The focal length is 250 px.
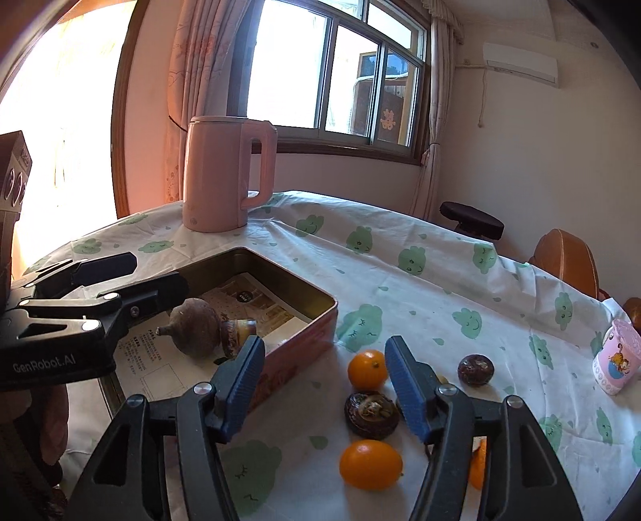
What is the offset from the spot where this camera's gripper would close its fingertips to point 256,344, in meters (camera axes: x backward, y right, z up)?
(0.020, -0.032, 0.005)

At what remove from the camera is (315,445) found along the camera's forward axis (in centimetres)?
13.9

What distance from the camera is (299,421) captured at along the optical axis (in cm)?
15.5

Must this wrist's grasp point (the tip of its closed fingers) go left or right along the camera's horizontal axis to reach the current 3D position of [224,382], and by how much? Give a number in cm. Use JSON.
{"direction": "left", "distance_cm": 3.7}

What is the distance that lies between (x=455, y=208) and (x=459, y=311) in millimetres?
1856

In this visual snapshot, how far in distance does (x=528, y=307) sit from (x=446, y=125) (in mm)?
2454

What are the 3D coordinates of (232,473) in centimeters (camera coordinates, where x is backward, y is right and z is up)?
(-11.1, -5.8, -12.6)

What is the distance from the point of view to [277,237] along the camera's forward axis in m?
0.41

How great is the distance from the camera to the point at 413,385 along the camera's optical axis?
0.08 metres

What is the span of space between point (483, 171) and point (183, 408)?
8.443 ft

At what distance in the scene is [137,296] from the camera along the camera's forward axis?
0.09 m

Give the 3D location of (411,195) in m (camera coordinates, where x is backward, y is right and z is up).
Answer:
(-2.144, 0.834, 0.767)

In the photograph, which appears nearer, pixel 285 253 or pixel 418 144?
pixel 285 253

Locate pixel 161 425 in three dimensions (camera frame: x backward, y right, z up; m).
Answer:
(-0.058, -0.054, -0.050)

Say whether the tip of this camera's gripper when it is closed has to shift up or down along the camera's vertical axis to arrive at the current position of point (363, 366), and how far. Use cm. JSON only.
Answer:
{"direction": "down", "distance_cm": 3.0}

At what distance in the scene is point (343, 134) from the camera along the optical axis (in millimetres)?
1443

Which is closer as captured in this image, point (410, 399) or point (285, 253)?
point (410, 399)

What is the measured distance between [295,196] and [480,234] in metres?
1.77

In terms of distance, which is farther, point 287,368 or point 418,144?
point 418,144

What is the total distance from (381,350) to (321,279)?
12.7 centimetres

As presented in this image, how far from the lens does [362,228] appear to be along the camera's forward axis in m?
0.40

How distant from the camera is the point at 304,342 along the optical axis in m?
0.18

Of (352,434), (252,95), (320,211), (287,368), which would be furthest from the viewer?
(252,95)

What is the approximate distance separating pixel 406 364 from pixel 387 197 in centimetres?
203.8

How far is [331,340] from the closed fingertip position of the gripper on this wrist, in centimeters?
9.3

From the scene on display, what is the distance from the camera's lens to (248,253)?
0.908 ft

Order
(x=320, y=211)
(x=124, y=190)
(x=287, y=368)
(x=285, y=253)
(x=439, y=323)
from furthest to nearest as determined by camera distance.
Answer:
(x=124, y=190), (x=320, y=211), (x=285, y=253), (x=439, y=323), (x=287, y=368)
